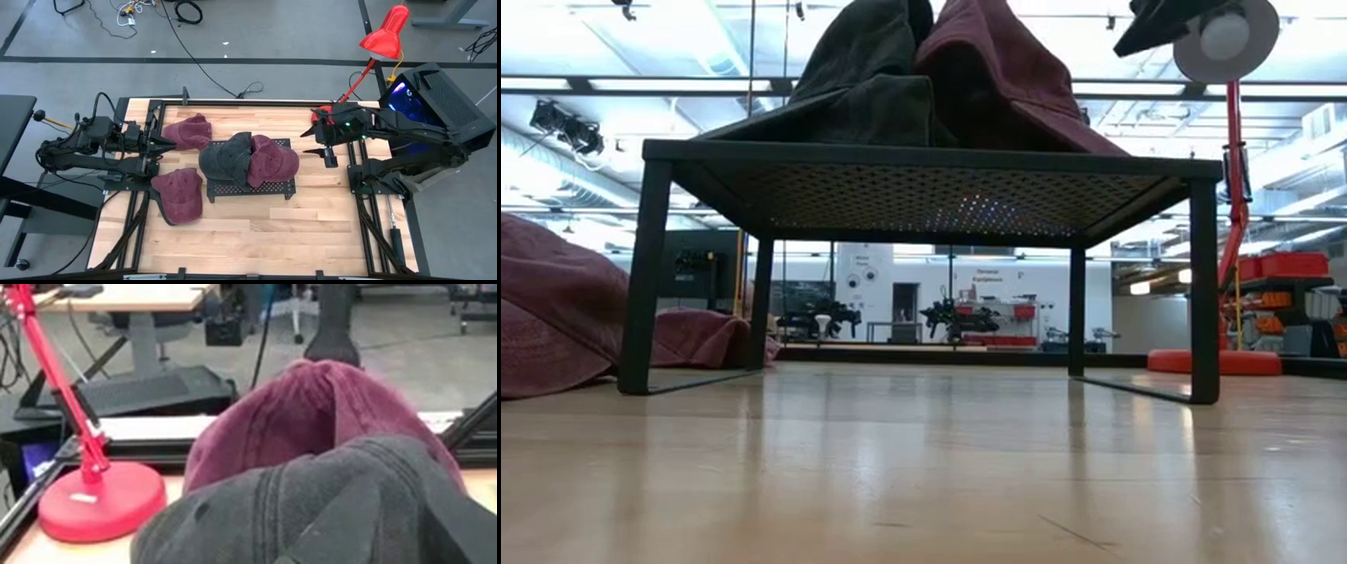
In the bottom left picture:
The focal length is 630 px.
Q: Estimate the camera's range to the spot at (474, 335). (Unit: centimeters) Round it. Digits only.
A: 372
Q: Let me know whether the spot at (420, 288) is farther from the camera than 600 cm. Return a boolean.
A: false
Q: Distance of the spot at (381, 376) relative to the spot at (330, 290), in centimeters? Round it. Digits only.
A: 279
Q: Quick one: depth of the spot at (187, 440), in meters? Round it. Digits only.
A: 0.91
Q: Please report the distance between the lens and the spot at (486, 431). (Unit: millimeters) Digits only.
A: 872
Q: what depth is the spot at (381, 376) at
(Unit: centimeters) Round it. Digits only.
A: 322
